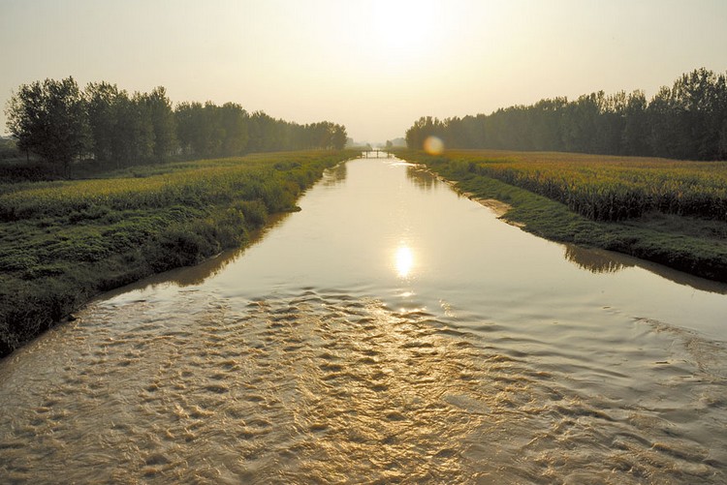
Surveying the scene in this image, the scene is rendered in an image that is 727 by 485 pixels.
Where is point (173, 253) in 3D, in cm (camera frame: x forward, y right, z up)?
(1436, -650, -37)

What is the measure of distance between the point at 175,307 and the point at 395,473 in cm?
769

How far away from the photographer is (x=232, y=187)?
2648 cm

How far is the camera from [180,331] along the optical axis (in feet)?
29.7

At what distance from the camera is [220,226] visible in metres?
18.0

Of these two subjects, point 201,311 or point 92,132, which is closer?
point 201,311

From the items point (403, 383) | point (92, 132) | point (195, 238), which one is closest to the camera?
point (403, 383)

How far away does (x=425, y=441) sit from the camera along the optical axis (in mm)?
5465

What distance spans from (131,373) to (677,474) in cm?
804

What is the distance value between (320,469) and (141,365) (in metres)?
4.33

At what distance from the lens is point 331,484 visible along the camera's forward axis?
15.8 ft

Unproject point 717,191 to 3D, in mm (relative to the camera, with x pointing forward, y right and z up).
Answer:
(18875, 15972, 2316)

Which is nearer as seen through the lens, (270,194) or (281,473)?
(281,473)

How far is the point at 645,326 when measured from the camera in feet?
30.2

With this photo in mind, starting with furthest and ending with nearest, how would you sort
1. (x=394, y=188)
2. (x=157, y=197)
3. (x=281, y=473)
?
(x=394, y=188) > (x=157, y=197) > (x=281, y=473)

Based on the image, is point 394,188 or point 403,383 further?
point 394,188

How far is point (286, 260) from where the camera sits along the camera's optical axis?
14836 mm

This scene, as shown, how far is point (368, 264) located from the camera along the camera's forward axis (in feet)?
46.1

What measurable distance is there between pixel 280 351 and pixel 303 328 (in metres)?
1.12

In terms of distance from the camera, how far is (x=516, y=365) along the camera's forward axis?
737cm

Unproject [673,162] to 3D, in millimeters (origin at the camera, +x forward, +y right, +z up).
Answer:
(49250, 36431, 9464)

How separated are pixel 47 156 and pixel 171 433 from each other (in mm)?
50425

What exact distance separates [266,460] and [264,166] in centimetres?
4487
